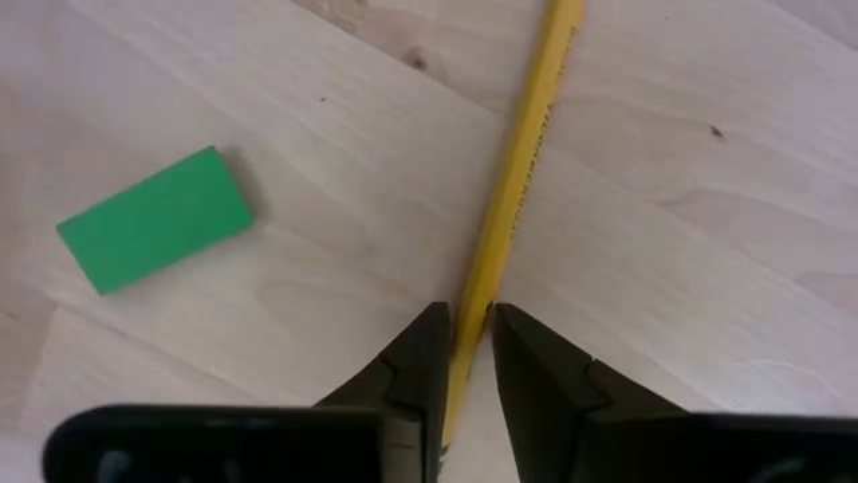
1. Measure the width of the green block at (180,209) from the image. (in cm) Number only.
1.8
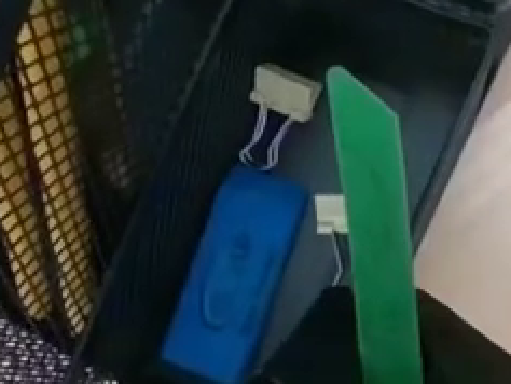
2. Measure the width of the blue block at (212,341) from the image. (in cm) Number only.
2.1
